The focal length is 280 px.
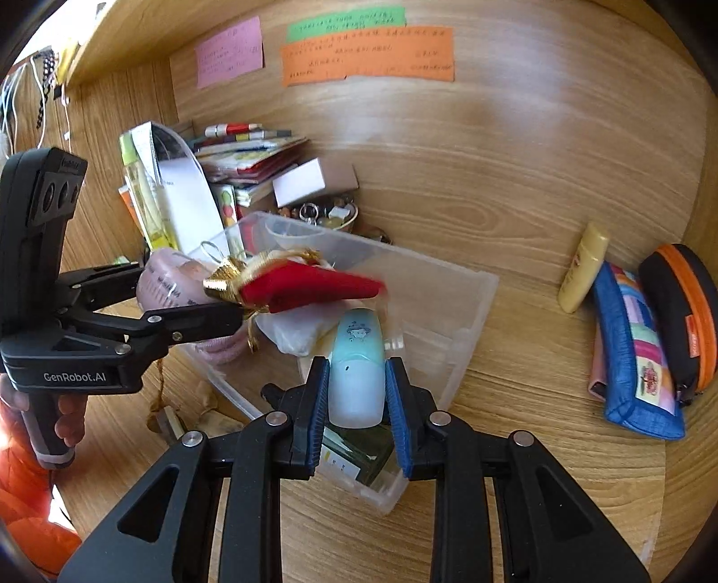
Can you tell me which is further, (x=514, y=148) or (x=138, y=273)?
(x=514, y=148)

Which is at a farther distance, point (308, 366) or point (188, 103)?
point (188, 103)

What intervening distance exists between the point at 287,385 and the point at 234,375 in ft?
0.162

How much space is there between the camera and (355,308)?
153 millimetres

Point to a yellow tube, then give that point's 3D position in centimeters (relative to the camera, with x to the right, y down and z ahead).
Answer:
[584,268], at (23.0, -2.9, 20.6)

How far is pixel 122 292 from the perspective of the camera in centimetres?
13.7

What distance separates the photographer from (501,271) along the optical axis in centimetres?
30.3

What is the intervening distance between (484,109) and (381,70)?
4.51 inches

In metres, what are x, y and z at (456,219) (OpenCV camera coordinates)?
(0.118, -0.091, 0.296)

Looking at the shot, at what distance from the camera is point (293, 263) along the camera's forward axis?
14.4 centimetres

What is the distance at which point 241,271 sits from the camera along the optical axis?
13.8cm

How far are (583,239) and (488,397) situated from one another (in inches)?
7.48

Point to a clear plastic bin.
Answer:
(471, 309)

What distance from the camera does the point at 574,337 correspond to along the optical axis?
21.9 centimetres

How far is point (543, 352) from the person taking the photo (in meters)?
0.213

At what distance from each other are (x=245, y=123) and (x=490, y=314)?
0.410 m

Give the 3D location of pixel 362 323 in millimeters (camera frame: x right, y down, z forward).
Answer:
(4, 13, 136)

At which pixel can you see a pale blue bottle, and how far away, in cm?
(358, 359), 11.2 cm

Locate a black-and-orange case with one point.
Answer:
[682, 304]

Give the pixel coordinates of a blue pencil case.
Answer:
(637, 350)

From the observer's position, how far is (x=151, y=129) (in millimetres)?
171

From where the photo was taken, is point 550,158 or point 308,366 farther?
point 550,158
